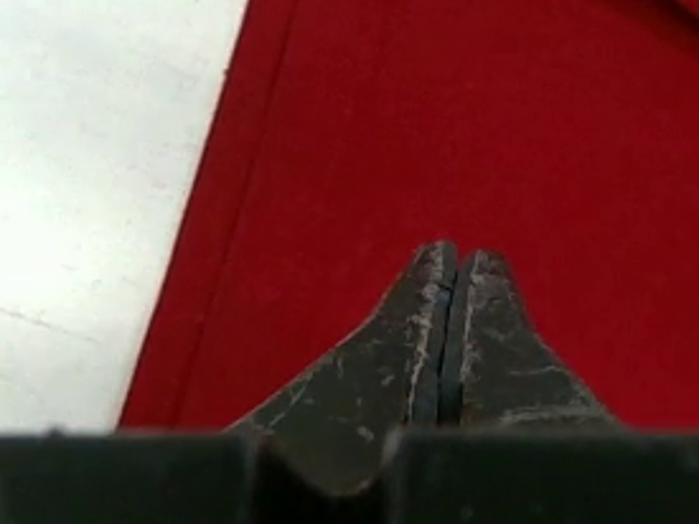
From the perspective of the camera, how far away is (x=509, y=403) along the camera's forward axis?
8.8cm

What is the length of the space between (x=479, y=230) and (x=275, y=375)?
0.207 feet

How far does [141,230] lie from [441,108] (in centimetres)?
8.2

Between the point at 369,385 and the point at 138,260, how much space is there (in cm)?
17.2

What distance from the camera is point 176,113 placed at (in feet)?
0.86

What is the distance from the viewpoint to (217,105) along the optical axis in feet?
0.86

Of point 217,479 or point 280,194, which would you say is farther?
point 280,194

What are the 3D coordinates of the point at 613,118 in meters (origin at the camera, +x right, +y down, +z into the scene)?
(0.072, -0.039, 0.265)

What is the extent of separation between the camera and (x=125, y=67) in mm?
262

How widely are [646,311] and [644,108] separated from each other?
5.6cm

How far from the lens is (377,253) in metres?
0.26

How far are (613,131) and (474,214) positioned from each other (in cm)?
4.6

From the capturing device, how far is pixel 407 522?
0.04 metres

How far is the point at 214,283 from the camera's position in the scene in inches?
10.12

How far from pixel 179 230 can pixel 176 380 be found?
37mm

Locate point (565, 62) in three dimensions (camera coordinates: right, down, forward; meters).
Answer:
(0.059, -0.055, 0.266)

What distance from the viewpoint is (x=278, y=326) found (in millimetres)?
256

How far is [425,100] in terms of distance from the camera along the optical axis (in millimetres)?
263

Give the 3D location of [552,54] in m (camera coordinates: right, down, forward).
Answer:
(0.055, -0.057, 0.265)

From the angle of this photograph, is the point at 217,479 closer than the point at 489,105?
Yes
